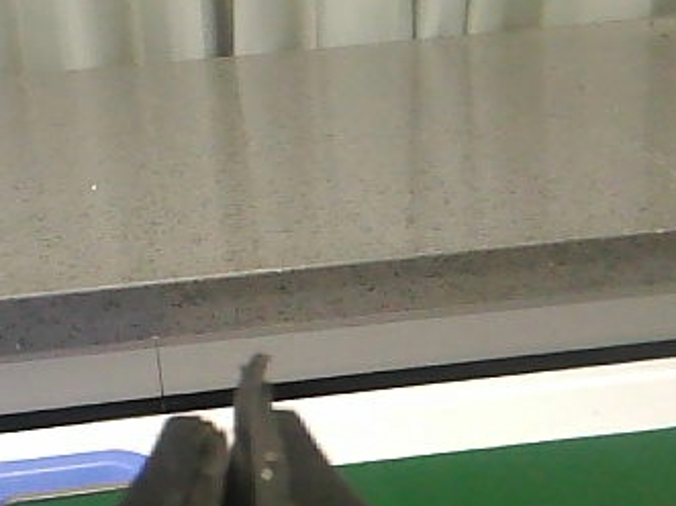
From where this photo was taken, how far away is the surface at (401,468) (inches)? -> Approx. 18.7 inches
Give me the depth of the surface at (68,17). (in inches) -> Approx. 46.8 inches
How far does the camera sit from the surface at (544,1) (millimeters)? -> Approx. 1359 millimeters
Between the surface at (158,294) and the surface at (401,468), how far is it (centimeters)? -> Approx. 21.1 centimeters
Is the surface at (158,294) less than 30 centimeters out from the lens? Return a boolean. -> False
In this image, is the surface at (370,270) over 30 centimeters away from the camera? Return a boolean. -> True
